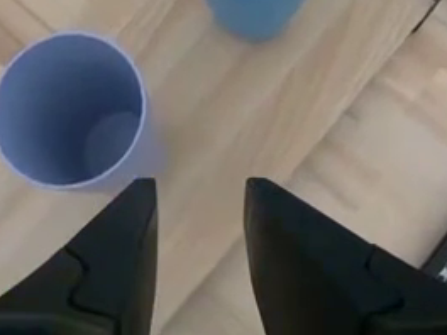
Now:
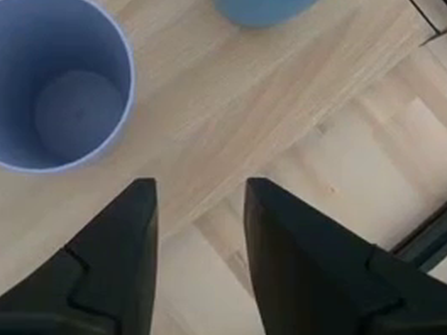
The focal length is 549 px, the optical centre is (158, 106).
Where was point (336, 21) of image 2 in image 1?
[336, 14]
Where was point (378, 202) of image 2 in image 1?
[429, 176]
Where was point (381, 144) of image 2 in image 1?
[417, 120]
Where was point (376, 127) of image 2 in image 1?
[408, 105]
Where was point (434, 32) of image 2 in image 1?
[432, 1]
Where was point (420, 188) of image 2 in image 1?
out of view
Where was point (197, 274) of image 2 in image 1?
hidden
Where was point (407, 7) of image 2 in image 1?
out of view
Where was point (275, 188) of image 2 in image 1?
on the gripper
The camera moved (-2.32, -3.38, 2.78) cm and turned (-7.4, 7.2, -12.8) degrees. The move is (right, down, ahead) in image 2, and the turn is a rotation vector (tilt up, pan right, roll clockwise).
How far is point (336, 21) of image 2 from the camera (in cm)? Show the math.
Same point in image 1: (336, 14)
Lens distortion: small
With the camera's turn undone = (336, 14) rotated by (7.4, -7.2, 12.8) degrees = (290, -22)
Parallax in x = 290 - 336 = -46 px
Pixels from centre = 290 - 158 = 132 px
Depth = (focal length * move right - pixels from centre * move ahead) / parallax = (549 * (-2.32) - 132 * 2.78) / (-46) = (-1273.68 - 366.96) / (-46) = -1640.64 / (-46) = 35.7 cm
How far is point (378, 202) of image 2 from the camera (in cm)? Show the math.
Same point in image 1: (429, 176)
Lens distortion: small
With the camera's turn undone = (429, 176) rotated by (7.4, -7.2, 12.8) degrees = (332, 151)
Parallax in y = 151 - 202 = -51 px
Pixels from centre = 151 - 106 = 45 px
Depth = (focal length * move down - pixels from centre * move ahead) / parallax = (549 * (-3.38) - 45 * 2.78) / (-51) = (-1855.62 - 125.1) / (-51) = -1980.72 / (-51) = 38.8 cm
